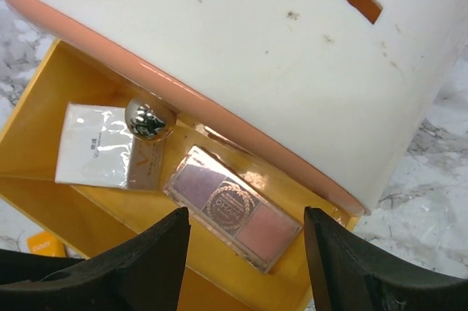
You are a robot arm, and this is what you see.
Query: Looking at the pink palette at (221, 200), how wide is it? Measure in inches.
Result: Roughly 1.9 in
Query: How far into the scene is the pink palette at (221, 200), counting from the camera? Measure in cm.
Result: Roughly 24.5 cm
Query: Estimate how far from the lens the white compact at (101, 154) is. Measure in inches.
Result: Roughly 8.5 in
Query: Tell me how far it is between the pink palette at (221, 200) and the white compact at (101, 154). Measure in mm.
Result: Roughly 91 mm
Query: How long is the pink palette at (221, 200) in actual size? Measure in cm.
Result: Roughly 10.6 cm
